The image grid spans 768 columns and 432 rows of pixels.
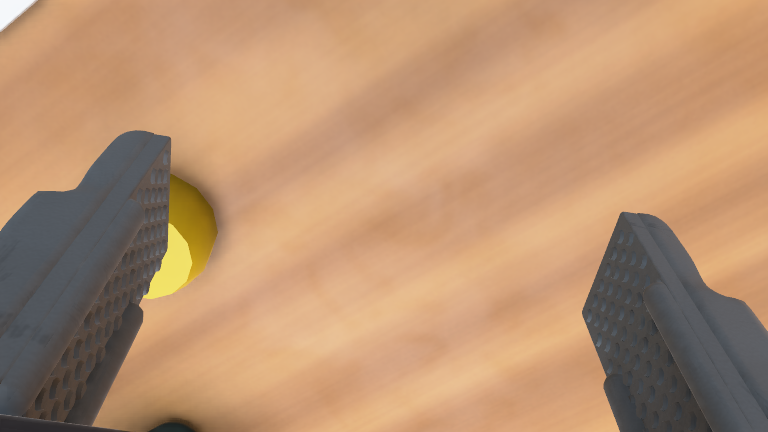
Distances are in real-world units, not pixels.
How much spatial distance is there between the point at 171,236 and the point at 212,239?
0.064ft

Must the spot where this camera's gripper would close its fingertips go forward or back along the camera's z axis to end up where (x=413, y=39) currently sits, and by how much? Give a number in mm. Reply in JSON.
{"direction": "forward", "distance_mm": 72}

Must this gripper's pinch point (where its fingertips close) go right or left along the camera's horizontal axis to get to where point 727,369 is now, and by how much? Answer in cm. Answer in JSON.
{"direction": "right", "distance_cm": 5.1}

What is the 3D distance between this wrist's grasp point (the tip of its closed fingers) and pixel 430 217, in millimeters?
104

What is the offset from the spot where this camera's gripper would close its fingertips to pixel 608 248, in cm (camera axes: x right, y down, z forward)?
(4.8, 0.4, 0.0)

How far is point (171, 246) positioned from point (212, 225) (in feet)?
0.066

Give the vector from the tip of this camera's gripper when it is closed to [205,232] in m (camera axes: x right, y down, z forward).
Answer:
(-0.064, 0.003, 0.093)

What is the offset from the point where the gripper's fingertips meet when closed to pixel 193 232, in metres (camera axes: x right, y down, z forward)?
(-0.066, 0.003, 0.087)

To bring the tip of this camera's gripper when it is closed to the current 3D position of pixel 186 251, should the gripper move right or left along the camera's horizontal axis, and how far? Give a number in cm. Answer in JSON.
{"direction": "left", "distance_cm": 6.8}

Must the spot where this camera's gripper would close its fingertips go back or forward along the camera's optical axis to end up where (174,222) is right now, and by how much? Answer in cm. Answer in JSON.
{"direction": "forward", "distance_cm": 8.1}

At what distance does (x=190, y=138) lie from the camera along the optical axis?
24.3cm

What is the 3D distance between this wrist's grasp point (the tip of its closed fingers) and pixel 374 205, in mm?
101

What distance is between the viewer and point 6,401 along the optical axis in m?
0.079

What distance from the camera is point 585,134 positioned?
240mm

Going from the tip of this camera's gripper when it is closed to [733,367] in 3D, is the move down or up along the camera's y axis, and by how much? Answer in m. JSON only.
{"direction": "down", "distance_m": 0.020}

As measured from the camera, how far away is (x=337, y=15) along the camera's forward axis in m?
0.222

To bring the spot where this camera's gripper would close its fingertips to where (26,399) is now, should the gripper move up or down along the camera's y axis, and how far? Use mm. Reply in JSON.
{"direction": "down", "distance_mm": 18}

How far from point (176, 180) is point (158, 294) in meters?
0.041

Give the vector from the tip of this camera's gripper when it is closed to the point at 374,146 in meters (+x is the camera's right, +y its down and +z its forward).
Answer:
(-0.005, -0.027, 0.090)

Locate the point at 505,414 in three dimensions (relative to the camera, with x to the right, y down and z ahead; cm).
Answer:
(5.2, 8.6, 30.3)
